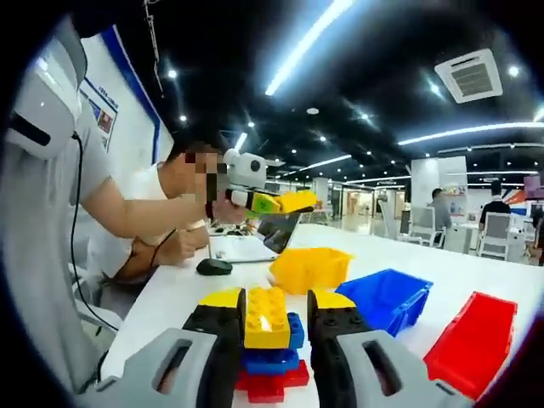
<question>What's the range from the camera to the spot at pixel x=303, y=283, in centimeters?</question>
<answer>36.0 cm</answer>
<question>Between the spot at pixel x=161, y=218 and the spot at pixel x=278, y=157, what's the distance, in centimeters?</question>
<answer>514.2 cm</answer>
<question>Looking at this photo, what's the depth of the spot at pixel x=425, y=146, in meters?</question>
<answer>3.234 m</answer>
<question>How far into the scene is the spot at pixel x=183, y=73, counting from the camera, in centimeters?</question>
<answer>186.4 cm</answer>
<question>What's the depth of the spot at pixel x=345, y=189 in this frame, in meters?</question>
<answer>4.982 m</answer>
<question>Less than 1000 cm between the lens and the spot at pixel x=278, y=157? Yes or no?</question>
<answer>yes</answer>
